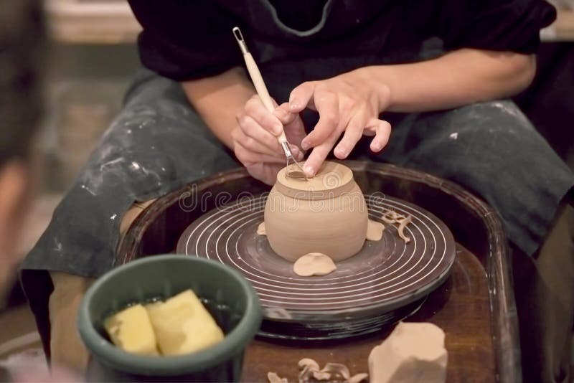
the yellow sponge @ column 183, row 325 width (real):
6.8 cm
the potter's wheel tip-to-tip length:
28.6 cm
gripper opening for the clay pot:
11.1 cm
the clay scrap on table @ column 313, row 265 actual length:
4.5 cm
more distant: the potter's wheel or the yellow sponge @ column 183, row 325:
the potter's wheel
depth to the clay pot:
110.4 cm
